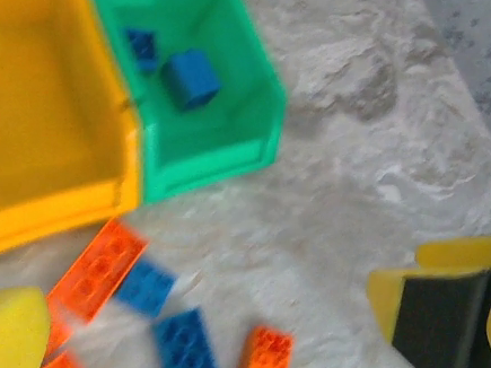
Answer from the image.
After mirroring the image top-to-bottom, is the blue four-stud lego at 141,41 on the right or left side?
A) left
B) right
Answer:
A) left
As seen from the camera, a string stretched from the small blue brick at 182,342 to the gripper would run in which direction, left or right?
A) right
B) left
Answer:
A) right
